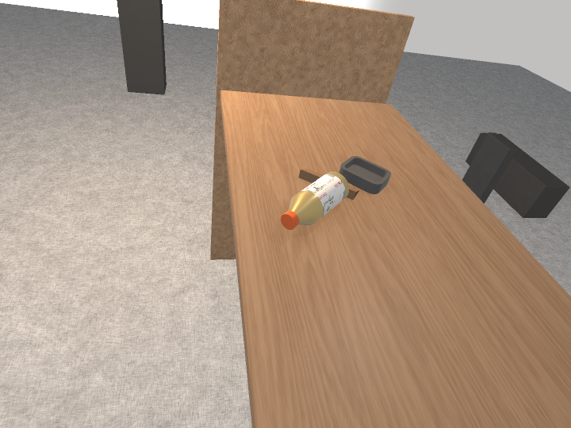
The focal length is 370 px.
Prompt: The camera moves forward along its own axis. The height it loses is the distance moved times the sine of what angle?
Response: 38°

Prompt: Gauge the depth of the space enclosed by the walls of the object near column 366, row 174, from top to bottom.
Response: 2 cm

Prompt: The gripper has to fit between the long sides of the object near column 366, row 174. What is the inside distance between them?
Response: 6 cm

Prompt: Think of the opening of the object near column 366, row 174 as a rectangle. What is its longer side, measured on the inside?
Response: 8 cm

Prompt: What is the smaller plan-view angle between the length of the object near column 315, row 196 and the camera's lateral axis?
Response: 53°

